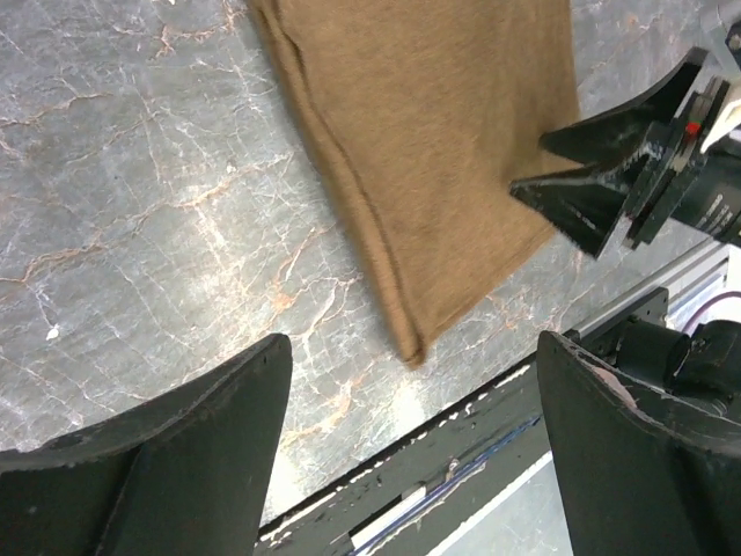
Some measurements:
Operator: What's the remaining forward stroke to the brown napkin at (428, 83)? A rough figure will do.
Robot: Something like 8 inches.
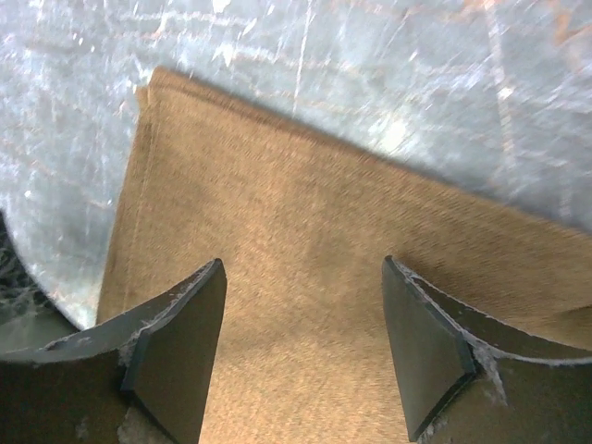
Operator: What's the remaining forward stroke to the brown napkin at (250, 191)? A rough figure will do.
Robot: Something like 2 inches.
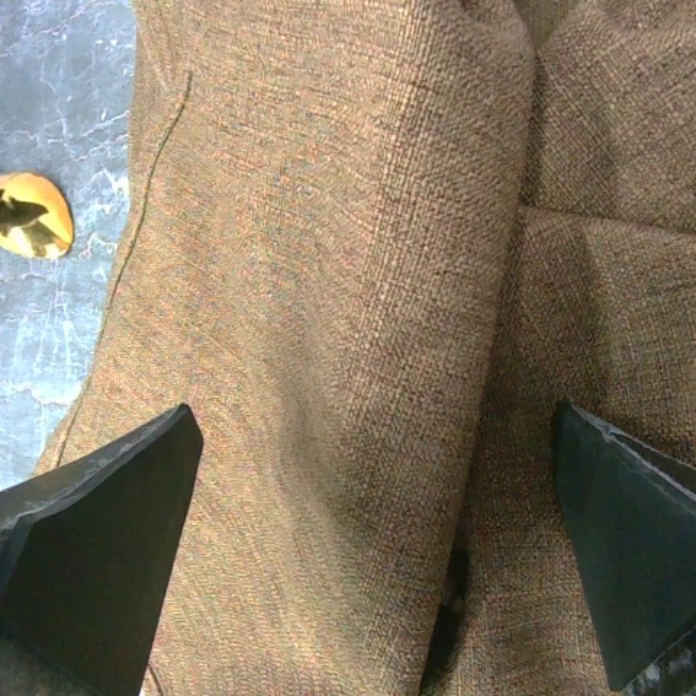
Operator: What's the remaining forward stroke to the gold spoon? A rough figure will do.
Robot: Something like 5 inches.
